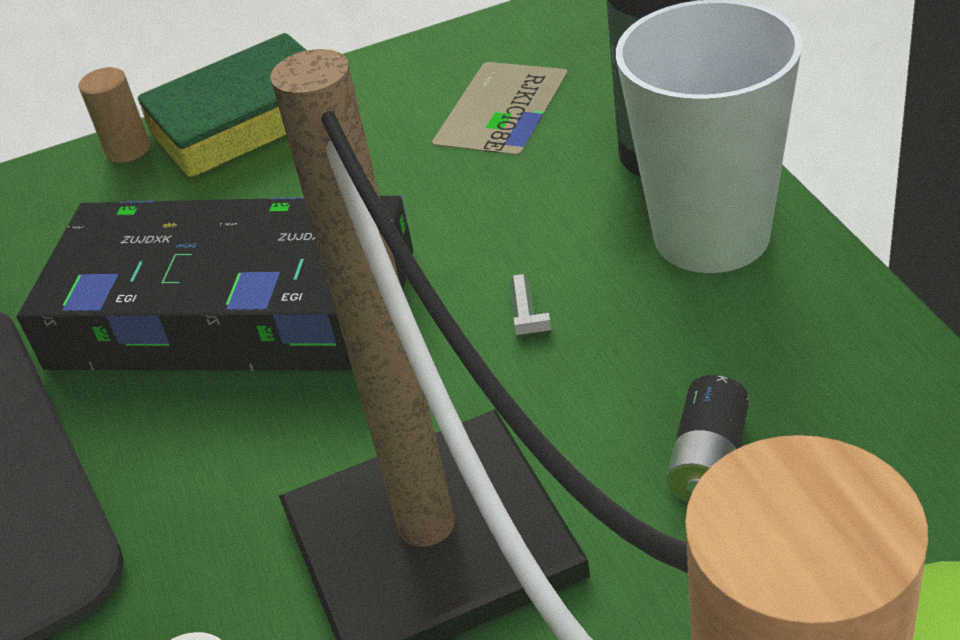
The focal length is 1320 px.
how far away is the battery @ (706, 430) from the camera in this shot Approx. 0.530 metres
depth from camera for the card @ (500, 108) Approx. 0.764 metres
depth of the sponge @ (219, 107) Approx. 0.758 metres
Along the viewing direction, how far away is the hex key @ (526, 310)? Approx. 0.623 metres
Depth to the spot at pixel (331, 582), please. Approx. 0.514 metres
